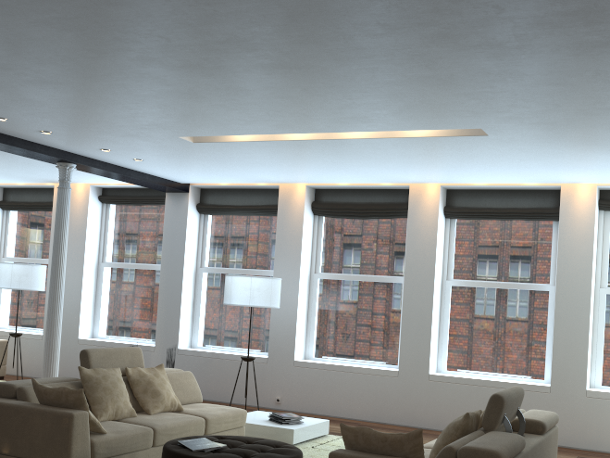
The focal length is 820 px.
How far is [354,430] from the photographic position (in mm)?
4924

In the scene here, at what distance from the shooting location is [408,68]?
526 cm

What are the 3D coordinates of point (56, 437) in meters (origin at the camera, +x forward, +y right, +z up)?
(5.76, -1.76, -1.47)

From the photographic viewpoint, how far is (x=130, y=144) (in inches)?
343

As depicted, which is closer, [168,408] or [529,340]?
[168,408]

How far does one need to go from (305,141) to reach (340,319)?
3.67 m

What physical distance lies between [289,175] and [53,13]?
5668 mm

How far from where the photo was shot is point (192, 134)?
797 cm

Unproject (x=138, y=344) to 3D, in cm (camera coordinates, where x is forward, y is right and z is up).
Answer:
(1189, -242, -168)

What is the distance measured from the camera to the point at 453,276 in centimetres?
1038

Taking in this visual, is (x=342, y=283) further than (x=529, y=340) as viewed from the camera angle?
Yes

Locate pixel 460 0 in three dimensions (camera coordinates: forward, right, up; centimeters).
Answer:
(406, 76, 111)

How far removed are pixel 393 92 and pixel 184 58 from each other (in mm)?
1498

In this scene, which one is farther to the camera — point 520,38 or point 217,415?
point 217,415

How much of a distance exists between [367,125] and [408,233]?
3480 mm

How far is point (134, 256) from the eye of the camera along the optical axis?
41.0ft

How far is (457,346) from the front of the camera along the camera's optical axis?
1022 centimetres

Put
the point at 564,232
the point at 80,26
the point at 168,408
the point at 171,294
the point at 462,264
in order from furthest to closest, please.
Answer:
1. the point at 171,294
2. the point at 462,264
3. the point at 564,232
4. the point at 168,408
5. the point at 80,26

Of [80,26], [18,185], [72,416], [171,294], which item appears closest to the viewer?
[80,26]

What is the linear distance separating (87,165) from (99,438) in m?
4.53

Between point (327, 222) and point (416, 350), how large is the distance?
7.27 ft

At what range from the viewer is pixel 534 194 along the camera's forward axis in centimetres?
997

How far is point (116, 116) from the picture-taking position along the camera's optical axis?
7.34 meters
